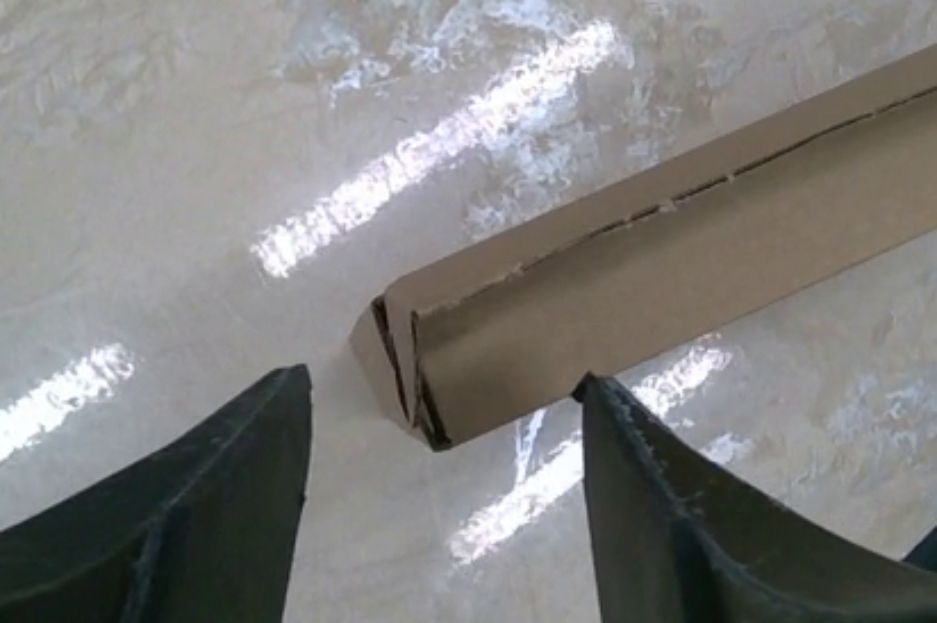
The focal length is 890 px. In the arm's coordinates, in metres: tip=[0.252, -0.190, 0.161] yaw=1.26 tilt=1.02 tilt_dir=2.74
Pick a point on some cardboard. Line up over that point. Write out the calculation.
Cardboard: pixel (481, 337)
Spot straight below the gripper: (419, 389)
Offset right in the picture: about 0.013 m
Offset up in the picture: about 0.012 m
Picture right, in the arm's axes = (cos(yaw), sin(yaw)) = (cos(1.26), sin(1.26)) = (0.306, 0.952)
Picture up, in the arm's axes = (-sin(yaw), cos(yaw)) = (-0.952, 0.306)
Move = offset right * picture right + offset up * picture up = 0.013 * (0.306, 0.952) + 0.012 * (-0.952, 0.306) = (-0.007, 0.016) m
Target = tip + move = (0.252, -0.190) + (-0.007, 0.016) = (0.245, -0.174) m
Distance to move = sqrt((-0.007)^2 + 0.016^2) = 0.017 m
Already lined up (within 0.02 m)? 0.017 < 0.02, so yes
